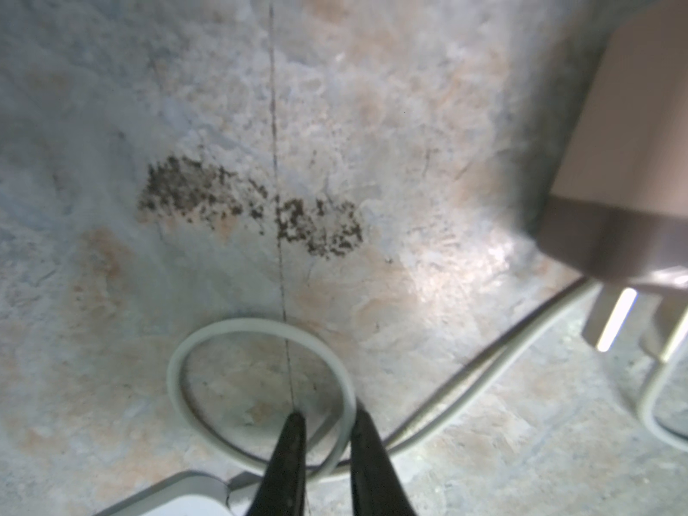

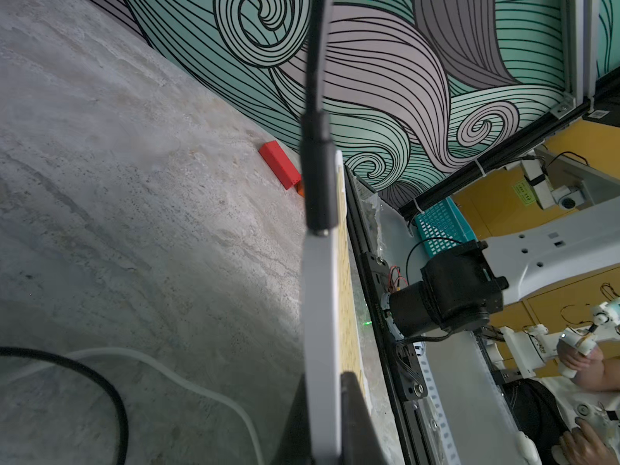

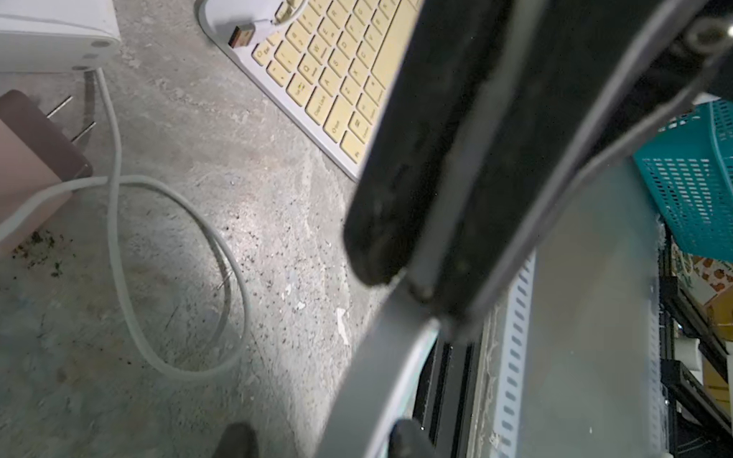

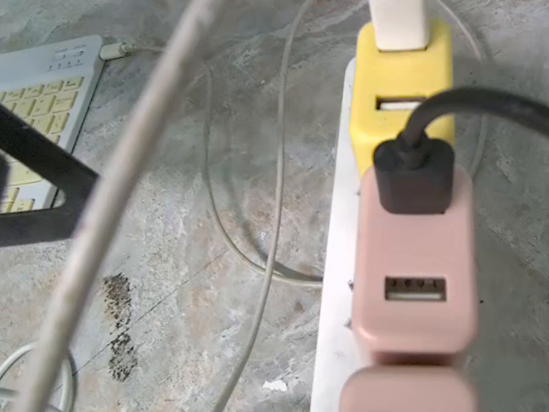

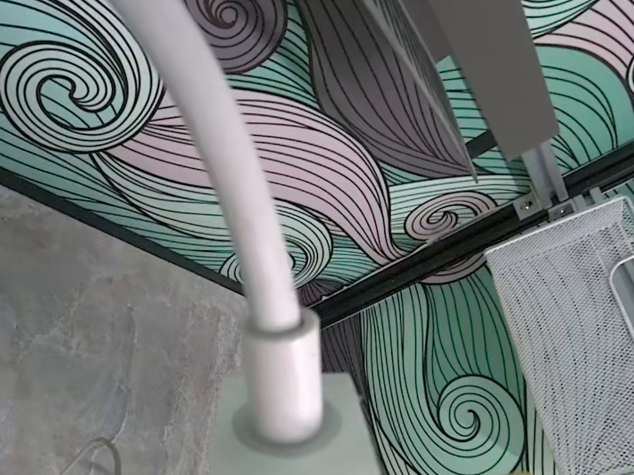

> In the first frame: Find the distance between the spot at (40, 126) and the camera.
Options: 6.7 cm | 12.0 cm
6.7 cm
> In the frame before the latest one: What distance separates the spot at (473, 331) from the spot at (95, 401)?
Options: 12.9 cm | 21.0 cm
21.0 cm
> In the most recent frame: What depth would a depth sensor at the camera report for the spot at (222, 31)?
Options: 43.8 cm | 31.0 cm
43.8 cm
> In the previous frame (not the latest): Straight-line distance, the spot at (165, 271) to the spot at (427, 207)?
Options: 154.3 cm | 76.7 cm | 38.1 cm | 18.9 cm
18.9 cm
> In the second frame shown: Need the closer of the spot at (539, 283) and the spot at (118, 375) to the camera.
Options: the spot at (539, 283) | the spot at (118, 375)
the spot at (118, 375)
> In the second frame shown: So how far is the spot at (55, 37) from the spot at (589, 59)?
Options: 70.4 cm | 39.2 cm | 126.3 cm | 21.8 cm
70.4 cm
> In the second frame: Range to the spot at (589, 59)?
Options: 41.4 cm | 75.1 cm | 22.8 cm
41.4 cm
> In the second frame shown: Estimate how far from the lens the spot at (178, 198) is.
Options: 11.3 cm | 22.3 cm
22.3 cm
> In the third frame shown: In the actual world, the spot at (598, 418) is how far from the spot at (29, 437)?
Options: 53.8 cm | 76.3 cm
53.8 cm
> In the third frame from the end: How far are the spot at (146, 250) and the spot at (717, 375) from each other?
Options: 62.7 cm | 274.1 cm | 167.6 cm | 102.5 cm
102.5 cm
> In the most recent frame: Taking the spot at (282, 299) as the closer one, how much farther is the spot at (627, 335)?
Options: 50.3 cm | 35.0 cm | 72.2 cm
50.3 cm
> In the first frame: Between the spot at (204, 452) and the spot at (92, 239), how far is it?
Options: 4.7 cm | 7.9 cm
7.9 cm
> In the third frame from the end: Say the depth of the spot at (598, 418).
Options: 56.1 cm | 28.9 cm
56.1 cm
